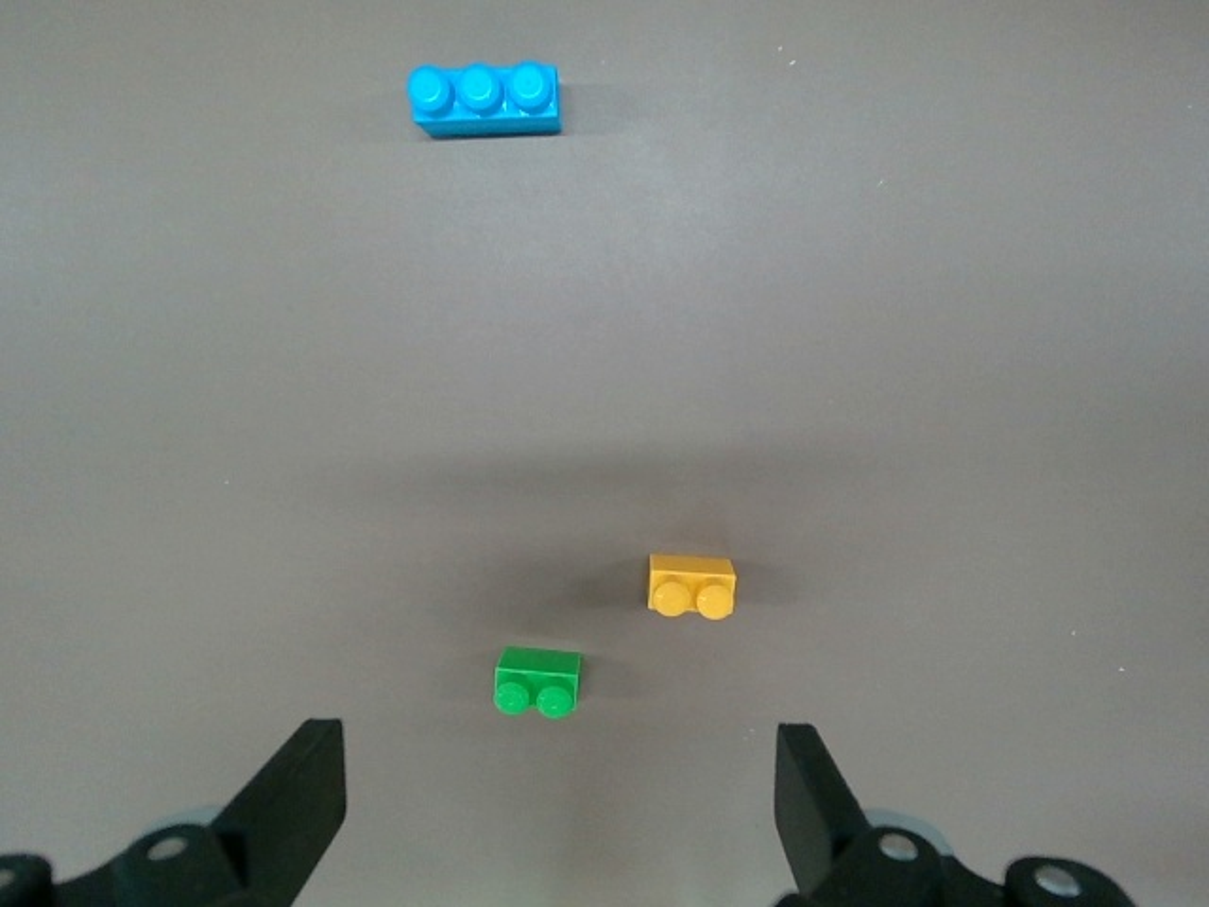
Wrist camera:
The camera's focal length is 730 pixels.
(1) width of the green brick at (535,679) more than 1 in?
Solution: Yes
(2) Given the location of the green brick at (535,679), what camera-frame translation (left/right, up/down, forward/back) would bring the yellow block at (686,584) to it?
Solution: Left 4 in, down 3 in and forward 1 in
